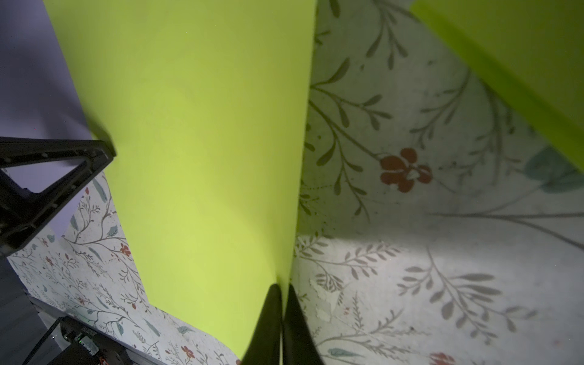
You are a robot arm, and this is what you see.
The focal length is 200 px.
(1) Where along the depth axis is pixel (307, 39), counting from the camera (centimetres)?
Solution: Roughly 8.5 cm from the viewpoint.
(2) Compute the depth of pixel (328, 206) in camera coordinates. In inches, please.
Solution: The camera is 4.2 in from pixel (328, 206).
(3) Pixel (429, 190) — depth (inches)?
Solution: Roughly 3.4 in.
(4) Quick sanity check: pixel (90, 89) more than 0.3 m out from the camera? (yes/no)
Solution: No.
